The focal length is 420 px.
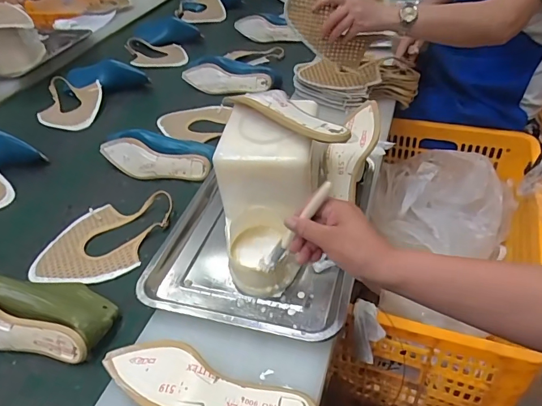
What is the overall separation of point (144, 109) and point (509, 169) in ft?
3.30

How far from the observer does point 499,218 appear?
99.6cm

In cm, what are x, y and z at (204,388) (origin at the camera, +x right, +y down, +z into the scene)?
(-7.3, 20.5, 46.1)

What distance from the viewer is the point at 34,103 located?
1252mm

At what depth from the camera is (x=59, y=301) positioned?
0.60 meters

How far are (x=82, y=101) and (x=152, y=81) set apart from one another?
21.0 centimetres

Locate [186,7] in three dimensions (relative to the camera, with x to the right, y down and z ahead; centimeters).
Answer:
(-37.6, -87.0, 185.8)

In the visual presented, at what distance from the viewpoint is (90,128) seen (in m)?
1.15

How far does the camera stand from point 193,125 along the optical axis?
3.528ft

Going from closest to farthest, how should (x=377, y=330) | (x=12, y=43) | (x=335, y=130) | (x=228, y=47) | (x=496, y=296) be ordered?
(x=496, y=296) → (x=335, y=130) → (x=377, y=330) → (x=12, y=43) → (x=228, y=47)

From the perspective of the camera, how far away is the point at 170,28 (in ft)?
5.09

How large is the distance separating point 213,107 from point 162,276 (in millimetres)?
608

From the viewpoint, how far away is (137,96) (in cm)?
126.3

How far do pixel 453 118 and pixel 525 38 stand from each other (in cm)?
23.3

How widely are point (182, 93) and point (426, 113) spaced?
0.70 metres

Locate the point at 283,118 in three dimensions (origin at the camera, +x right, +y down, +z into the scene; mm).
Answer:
(16, -113, 559)

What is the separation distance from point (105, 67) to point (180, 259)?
86.4 cm

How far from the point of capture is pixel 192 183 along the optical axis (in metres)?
0.88

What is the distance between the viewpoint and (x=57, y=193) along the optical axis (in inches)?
35.44

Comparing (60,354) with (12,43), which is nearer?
(60,354)

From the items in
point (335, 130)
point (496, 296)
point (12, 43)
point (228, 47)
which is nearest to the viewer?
point (496, 296)

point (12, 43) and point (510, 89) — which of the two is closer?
point (510, 89)

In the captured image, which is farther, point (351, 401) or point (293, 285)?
point (351, 401)
